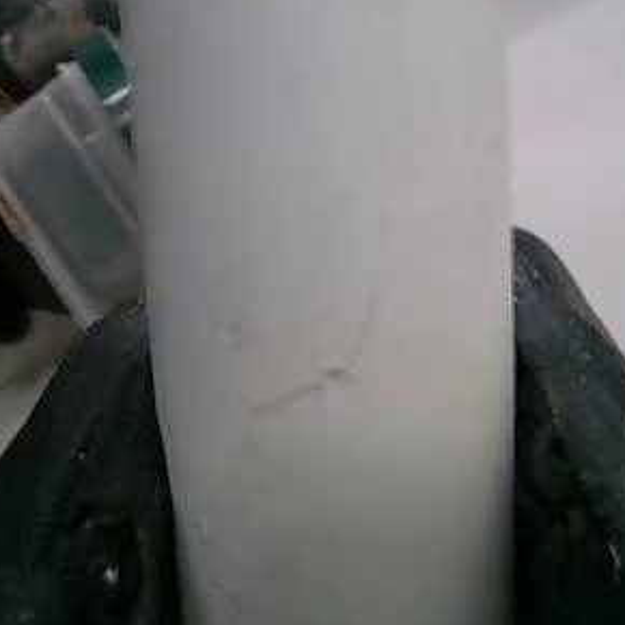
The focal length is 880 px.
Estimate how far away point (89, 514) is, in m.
0.06
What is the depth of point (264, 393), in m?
0.06
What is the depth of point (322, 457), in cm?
6.0
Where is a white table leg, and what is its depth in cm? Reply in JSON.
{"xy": [309, 130], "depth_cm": 5.8}
